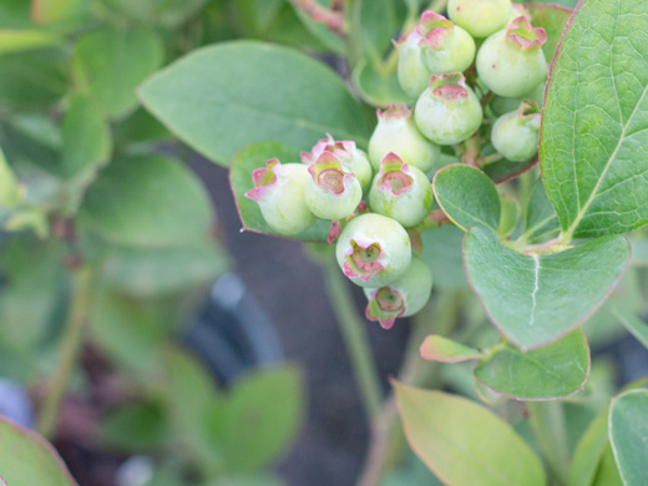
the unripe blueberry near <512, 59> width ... 0.010m
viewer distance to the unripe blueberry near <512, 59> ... 0.162m
